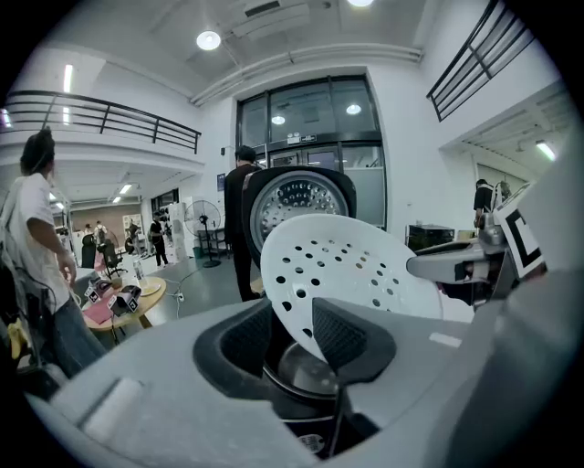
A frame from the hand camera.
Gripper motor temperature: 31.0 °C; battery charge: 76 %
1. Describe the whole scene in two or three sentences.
A gripper with dark, textured fingers is in the foreground, with a white piece full of holes and a round metallic item with holes near its fingers. Behind it is a bright indoor space with white walls, tall dark-framed glass doors and black railings on an upper level. Several people are standing around the room, and there is a round wooden table on the left.
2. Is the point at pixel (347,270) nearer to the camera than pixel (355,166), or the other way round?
The point at pixel (347,270)
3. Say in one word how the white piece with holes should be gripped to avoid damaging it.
Gently
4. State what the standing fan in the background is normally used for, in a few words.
Moving air to cool people
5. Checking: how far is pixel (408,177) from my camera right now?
2.02 m
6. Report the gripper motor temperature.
The gripper motor temperature is 31.0 °C.
